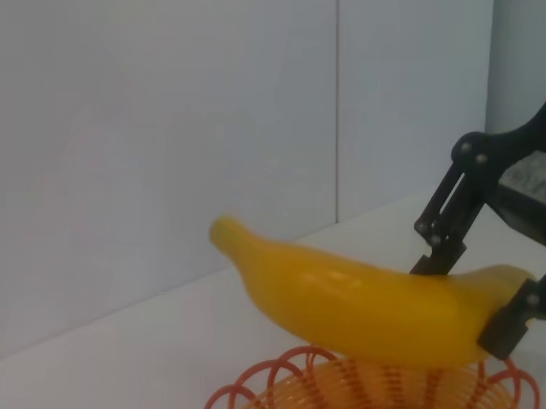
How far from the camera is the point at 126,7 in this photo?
0.448m

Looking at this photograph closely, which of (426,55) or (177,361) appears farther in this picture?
(426,55)

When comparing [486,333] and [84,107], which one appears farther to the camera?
[84,107]

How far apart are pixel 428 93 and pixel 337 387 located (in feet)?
1.732

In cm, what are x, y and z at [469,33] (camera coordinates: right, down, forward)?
(25.3, -22.0, 82.6)

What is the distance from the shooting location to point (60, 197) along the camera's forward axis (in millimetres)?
445

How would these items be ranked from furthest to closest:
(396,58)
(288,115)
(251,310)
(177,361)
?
(396,58)
(288,115)
(251,310)
(177,361)

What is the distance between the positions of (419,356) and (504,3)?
74.9cm

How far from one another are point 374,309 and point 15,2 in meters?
0.290

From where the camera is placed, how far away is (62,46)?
1.379ft

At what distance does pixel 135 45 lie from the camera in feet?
1.510

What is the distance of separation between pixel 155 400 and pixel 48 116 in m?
0.196

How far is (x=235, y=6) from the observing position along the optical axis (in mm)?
522

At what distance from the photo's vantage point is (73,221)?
457 millimetres

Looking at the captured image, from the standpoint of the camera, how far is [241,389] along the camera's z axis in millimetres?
303

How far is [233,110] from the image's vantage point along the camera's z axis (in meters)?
0.546

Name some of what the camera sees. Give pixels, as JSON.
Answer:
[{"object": "banana", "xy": [355, 303]}]

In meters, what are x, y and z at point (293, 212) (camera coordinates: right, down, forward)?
(0.021, 0.008, 0.642)
